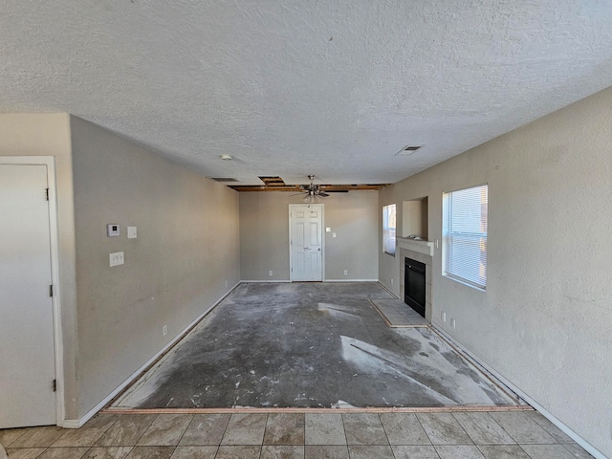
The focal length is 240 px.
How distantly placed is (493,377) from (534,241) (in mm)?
1430

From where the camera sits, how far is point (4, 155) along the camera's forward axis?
72.4 inches

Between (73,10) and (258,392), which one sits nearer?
(73,10)

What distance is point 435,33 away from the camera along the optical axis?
3.54ft

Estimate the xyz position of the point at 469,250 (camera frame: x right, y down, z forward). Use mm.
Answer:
(1994, 251, 2971)

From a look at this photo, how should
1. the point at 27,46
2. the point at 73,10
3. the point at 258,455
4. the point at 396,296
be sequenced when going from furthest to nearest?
the point at 396,296
the point at 258,455
the point at 27,46
the point at 73,10

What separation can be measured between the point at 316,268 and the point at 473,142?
4.76 m

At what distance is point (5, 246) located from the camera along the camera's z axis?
1828 mm

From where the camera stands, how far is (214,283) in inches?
187

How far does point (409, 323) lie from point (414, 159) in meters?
2.45

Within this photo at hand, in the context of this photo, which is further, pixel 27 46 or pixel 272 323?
pixel 272 323

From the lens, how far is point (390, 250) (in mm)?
5824

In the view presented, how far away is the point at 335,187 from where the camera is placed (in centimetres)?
629

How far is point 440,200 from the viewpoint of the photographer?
347 centimetres

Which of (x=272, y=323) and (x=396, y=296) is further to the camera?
(x=396, y=296)

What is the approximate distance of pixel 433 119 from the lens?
1.95m

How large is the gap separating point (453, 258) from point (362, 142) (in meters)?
2.05

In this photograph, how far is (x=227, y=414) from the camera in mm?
2008

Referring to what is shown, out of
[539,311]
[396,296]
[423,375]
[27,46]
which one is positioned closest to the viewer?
[27,46]

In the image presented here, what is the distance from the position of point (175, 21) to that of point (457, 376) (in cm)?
348

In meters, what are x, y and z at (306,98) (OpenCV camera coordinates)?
(0.00, -0.87, 1.61)

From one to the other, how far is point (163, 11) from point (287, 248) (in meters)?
5.84

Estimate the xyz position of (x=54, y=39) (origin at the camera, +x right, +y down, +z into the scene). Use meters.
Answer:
(-1.12, -0.85, 1.09)
